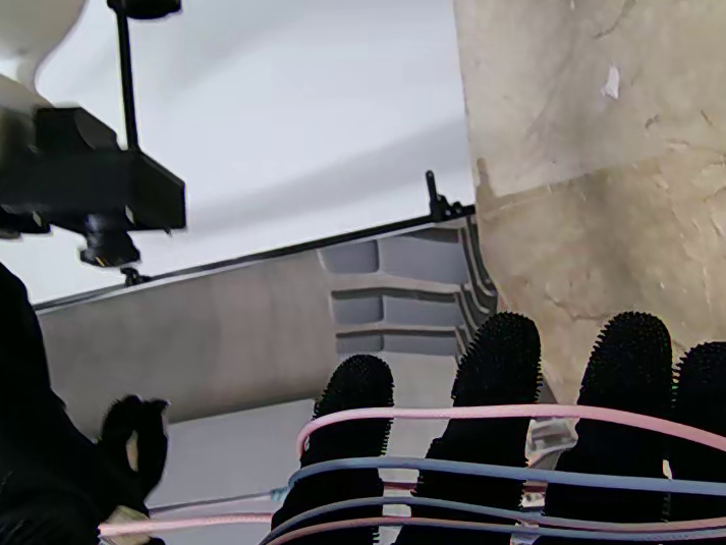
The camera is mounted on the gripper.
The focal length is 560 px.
Query: Need to know how much deeper the surface at x=262, y=69 is than the surface at x=77, y=189. Use cm. No need to be exact.
Result: 136
Query: Need to know how much deeper the surface at x=479, y=300 is than the surface at x=103, y=212. Use cm. No need to be exact.
Result: 76
Query: Need to know how much deeper the surface at x=574, y=128 is than the surface at x=159, y=216. Use cm. No need to be exact.
Result: 24
Query: Estimate the camera's range to the surface at x=583, y=295. Use cm. No need to be exact.
Result: 48
Query: Give the 3D distance separating the surface at x=262, y=69 and the surface at x=159, y=216. Use cm. No need to be exact.
Result: 145
Query: Between the surface at x=583, y=295 and the surface at x=574, y=128, what's the distance (cm)? No need to be exact.
Result: 15
Query: distance the surface at x=103, y=212 and the surface at x=77, y=189
Use cm. No need to be exact.
Result: 1
